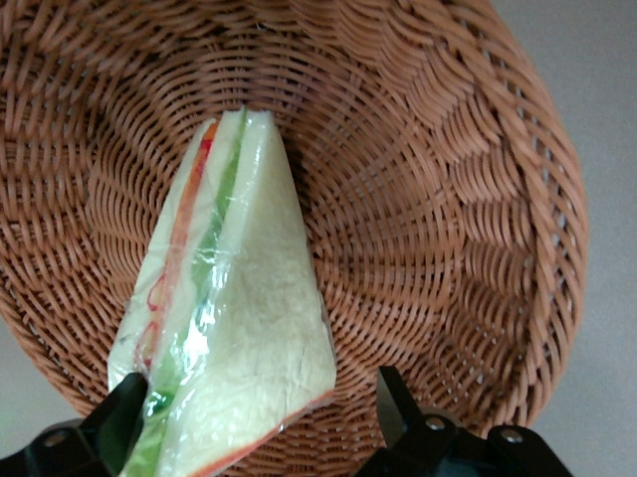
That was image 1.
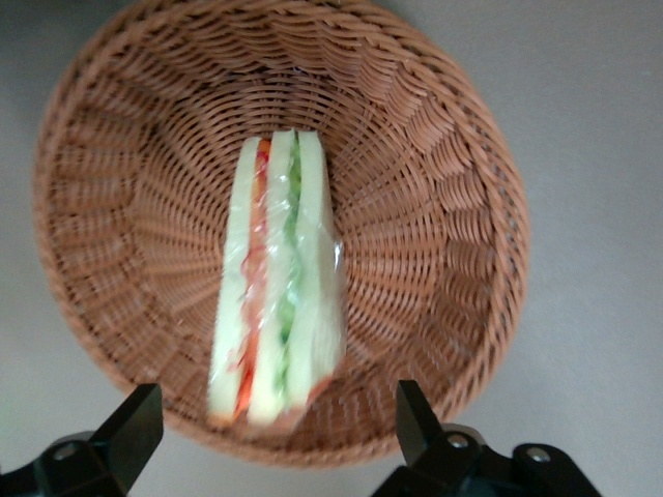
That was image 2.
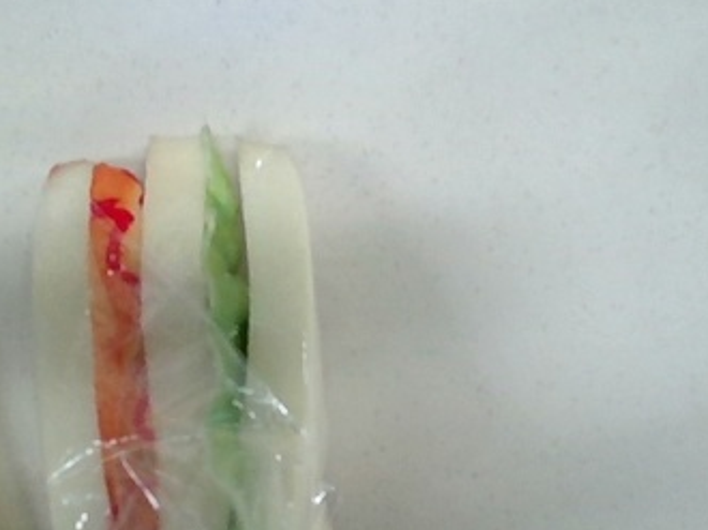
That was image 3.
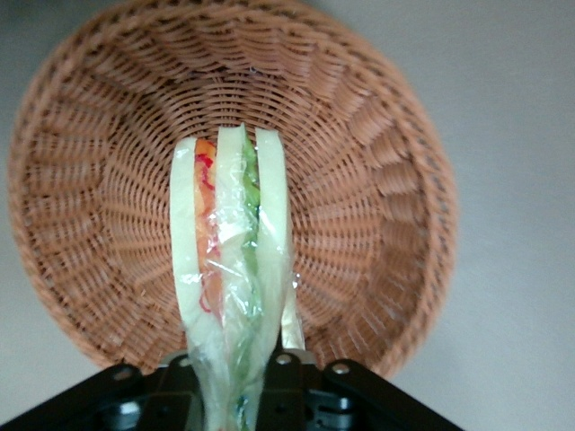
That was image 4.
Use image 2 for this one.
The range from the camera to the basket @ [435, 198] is 238mm.
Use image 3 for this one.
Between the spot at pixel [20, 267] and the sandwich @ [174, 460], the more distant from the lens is the spot at pixel [20, 267].
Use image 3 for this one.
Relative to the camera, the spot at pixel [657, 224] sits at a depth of 184mm.
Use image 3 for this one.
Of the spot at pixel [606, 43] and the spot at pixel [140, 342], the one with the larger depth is the spot at pixel [606, 43].
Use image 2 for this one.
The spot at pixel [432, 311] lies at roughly 262mm from the camera.
